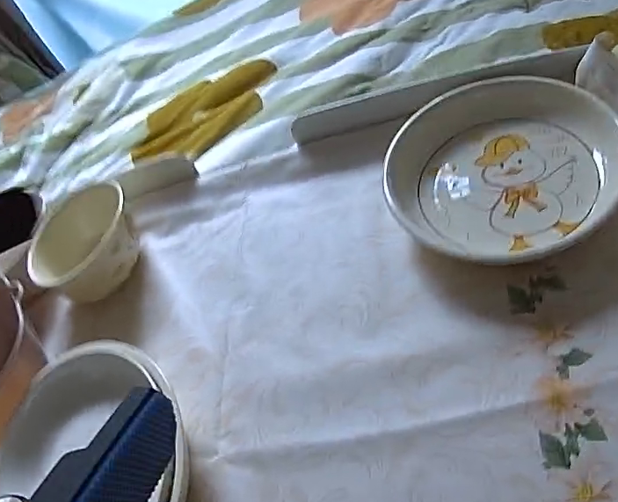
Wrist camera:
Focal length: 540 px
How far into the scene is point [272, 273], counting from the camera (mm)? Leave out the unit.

404

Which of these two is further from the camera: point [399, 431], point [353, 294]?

point [353, 294]

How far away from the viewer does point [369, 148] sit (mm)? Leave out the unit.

437

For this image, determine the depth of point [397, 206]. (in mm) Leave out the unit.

367

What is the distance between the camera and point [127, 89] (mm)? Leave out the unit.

1103

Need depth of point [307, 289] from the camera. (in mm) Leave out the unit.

384

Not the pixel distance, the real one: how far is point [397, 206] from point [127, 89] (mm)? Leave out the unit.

926

